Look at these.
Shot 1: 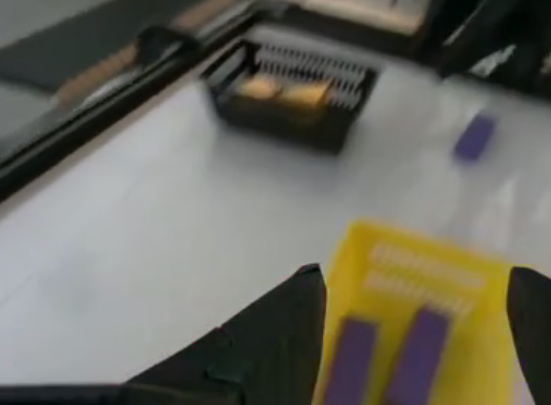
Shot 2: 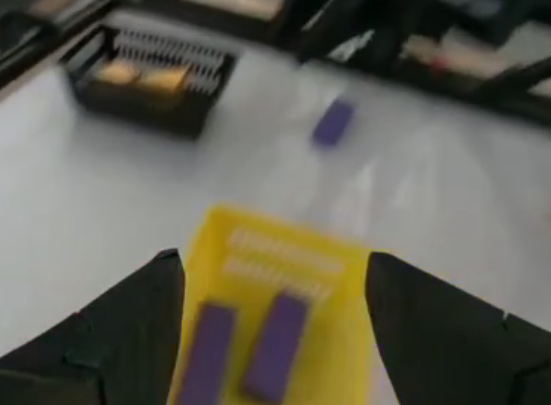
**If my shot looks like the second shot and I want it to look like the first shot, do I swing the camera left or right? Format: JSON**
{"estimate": "left"}

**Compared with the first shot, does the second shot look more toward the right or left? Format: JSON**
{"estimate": "right"}

